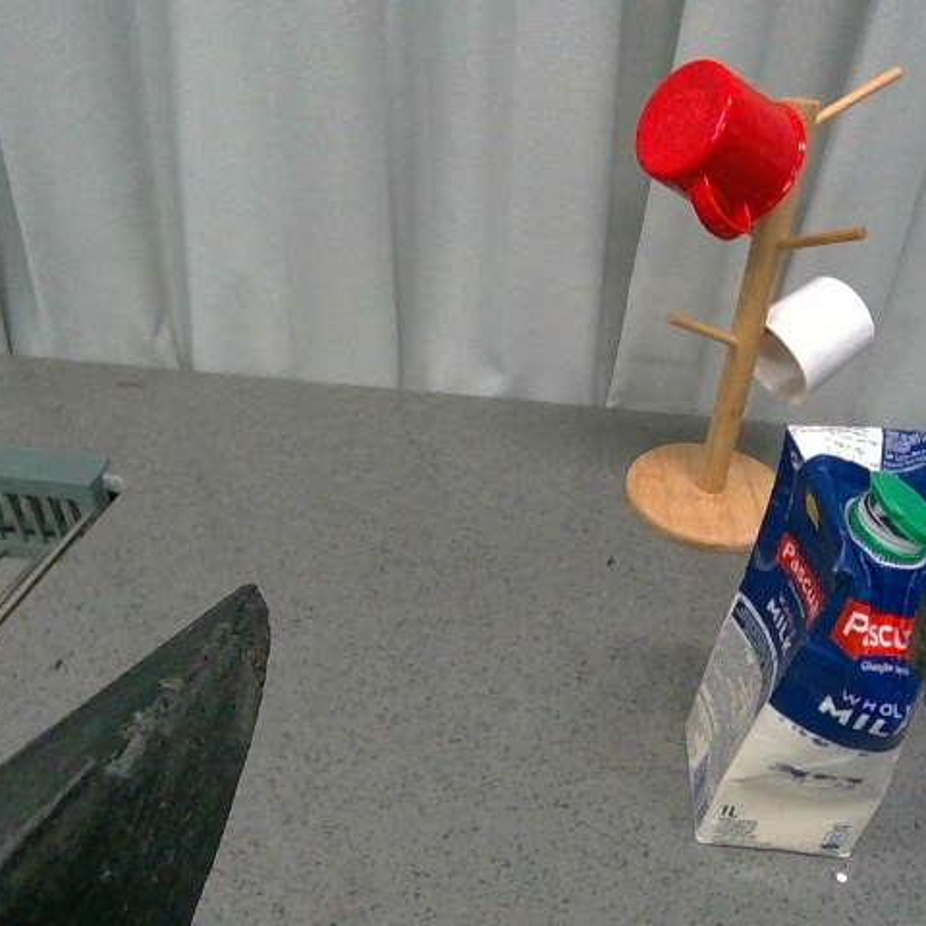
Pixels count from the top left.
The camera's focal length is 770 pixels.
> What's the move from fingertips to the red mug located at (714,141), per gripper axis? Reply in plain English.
Relative to the jaws and in their own frame, the red mug located at (714,141) is 0.097 meters to the right, 0.017 meters up and 0.355 meters forward.
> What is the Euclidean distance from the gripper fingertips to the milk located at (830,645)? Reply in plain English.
From the fingertips, the distance to the milk located at (830,645) comes to 0.208 meters.
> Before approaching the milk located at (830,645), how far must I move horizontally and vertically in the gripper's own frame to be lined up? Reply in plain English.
In the tool frame, pointing the fingers straight at the milk located at (830,645) calls for a shift of 0.105 meters to the right and 0.125 meters down.
